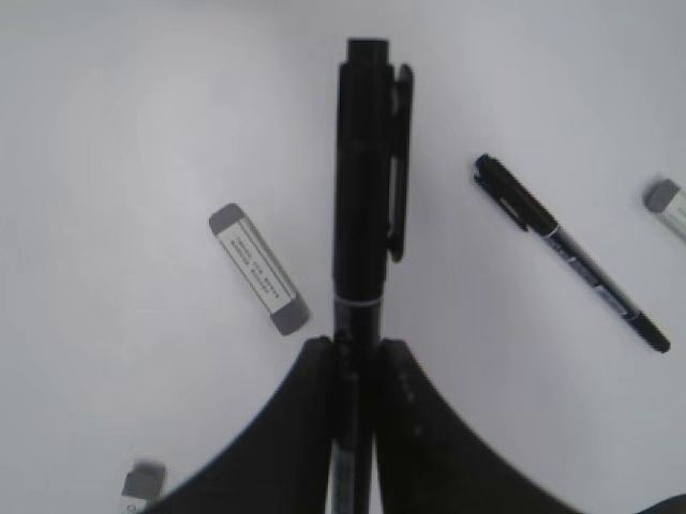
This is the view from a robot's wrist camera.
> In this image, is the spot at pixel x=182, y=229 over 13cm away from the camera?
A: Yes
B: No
A
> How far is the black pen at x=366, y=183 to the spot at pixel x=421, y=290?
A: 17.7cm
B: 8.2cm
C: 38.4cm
A
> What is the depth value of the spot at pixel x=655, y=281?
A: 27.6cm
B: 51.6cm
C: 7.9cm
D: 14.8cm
A
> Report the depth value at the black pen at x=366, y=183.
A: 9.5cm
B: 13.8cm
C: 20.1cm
A
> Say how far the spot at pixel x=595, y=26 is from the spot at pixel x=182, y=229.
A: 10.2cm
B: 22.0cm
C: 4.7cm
B
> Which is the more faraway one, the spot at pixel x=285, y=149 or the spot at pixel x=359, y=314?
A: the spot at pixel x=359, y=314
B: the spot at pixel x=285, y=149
B
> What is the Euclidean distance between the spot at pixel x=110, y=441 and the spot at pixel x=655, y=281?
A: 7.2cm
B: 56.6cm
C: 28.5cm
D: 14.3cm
C
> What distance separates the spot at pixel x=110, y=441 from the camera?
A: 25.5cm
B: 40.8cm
A
